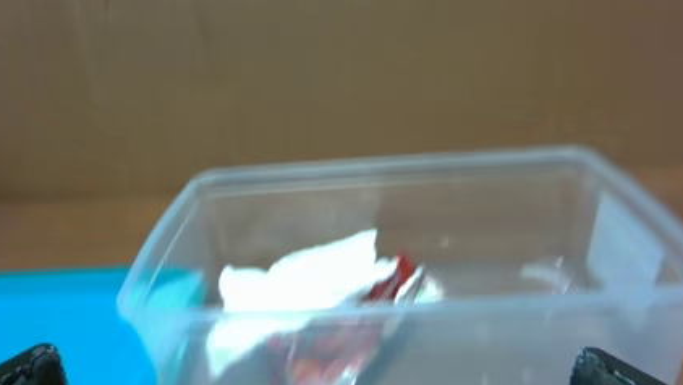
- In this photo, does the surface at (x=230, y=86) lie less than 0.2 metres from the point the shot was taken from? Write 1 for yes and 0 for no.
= 0
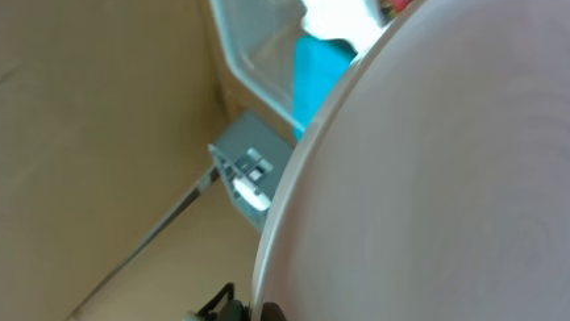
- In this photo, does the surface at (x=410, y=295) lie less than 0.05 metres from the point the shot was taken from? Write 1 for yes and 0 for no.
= 0
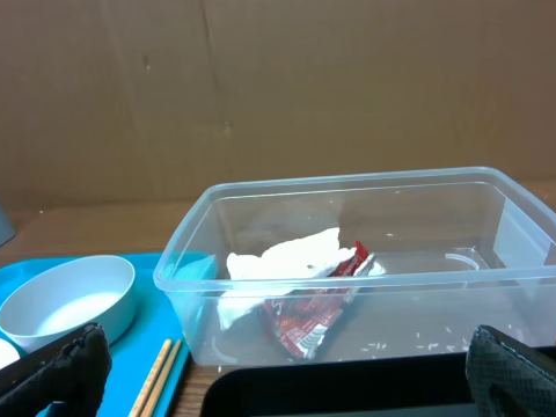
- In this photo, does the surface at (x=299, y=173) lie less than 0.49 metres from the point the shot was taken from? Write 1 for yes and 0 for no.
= 0
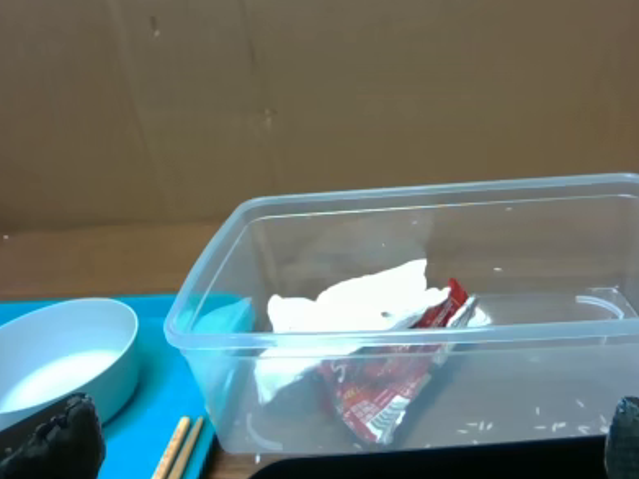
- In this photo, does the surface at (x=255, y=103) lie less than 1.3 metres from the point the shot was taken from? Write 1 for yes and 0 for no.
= 1
